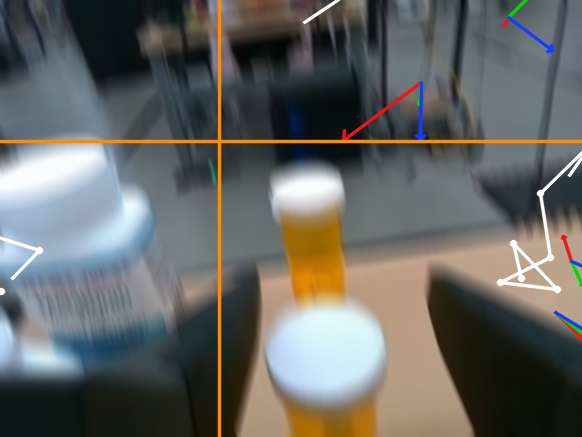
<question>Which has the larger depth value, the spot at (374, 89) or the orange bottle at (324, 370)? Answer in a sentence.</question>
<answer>That's the spot at (374, 89).</answer>
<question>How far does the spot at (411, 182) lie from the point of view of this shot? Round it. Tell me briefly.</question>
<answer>Around 7 ft.</answer>
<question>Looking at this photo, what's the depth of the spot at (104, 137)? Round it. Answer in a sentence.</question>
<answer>The spot at (104, 137) sits about 11 ft away.</answer>
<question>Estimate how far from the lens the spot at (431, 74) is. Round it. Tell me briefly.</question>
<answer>Close to 10 ft.</answer>
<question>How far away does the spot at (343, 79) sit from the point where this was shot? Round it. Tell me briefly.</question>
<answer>Maybe 7 ft.</answer>
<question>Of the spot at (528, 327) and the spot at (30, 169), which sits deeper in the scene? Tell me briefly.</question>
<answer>The spot at (30, 169).</answer>
